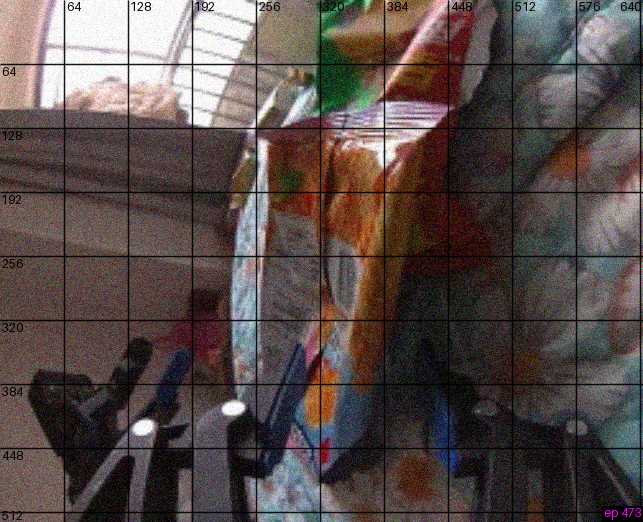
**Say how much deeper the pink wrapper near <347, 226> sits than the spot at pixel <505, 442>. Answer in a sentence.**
The additional distance from the camera to the pink wrapper near <347, 226>, beyond the spot at pixel <505, 442>, is 5.5 centimeters.

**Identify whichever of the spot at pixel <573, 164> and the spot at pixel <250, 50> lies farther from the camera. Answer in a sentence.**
Depth comparison of the spot at pixel <573, 164> and the spot at pixel <250, 50>: the farther is the spot at pixel <250, 50>.

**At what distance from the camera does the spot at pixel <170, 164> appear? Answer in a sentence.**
The camera depth at the spot at pixel <170, 164> is 127.0 centimeters.

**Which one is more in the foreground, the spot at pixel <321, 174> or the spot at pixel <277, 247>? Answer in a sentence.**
Out of the spot at pixel <321, 174> and the spot at pixel <277, 247>, closest to the camera is the spot at pixel <321, 174>.

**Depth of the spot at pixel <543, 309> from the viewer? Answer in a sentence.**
From the viewpoint of this photo, the spot at pixel <543, 309> is 7.4 centimeters away.

